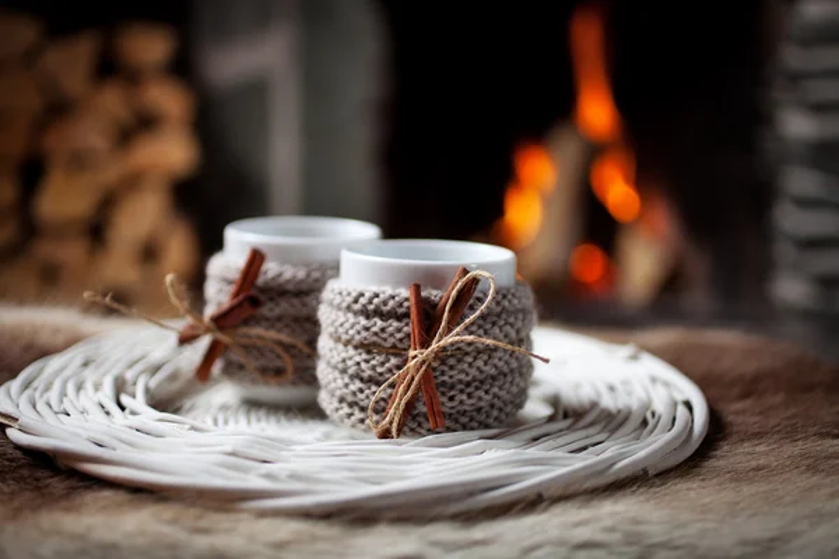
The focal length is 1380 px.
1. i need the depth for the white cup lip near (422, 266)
It's about 606 millimeters away.
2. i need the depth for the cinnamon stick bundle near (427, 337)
It's about 599 millimeters away.
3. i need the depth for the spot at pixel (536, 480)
It's about 545 millimeters away.
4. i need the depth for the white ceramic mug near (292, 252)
It's about 678 millimeters away.
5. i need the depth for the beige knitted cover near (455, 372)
It's about 605 millimeters away.
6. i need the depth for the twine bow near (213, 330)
It's about 673 millimeters away.
